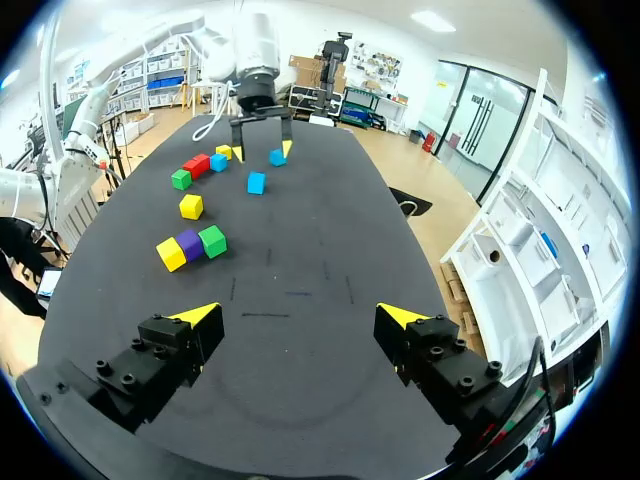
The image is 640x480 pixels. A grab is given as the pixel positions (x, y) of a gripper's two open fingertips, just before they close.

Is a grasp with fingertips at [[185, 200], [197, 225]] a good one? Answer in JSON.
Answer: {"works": true}

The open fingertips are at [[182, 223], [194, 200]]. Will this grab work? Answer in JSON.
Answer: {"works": true}

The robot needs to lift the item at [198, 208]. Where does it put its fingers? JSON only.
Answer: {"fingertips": [[178, 208], [209, 209]]}

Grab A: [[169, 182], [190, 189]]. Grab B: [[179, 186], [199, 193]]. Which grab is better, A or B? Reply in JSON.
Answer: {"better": "A", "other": "finger_hits_object"}

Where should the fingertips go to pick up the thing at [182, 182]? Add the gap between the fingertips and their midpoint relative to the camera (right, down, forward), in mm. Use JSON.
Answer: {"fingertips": [[169, 181], [195, 185]], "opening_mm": 71, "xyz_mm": [-258, -103, 379]}

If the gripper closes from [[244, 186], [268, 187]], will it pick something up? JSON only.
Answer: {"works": true}

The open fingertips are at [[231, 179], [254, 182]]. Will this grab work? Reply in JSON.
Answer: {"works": false, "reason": "finger_hits_object"}

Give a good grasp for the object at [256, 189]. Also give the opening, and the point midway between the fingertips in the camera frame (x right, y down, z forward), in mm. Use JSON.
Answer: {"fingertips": [[244, 185], [269, 188]], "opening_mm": 51, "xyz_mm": [-98, -90, 408]}

